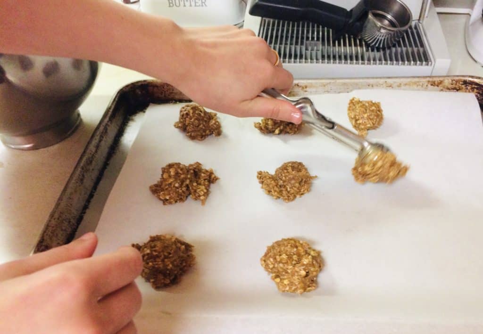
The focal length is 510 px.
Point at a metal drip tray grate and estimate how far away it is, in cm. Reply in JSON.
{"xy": [341, 48], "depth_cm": 65.4}
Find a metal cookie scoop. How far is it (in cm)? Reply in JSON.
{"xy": [330, 126], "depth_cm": 54.1}
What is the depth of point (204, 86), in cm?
46.5
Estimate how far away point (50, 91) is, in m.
0.536
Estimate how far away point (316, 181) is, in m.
0.567
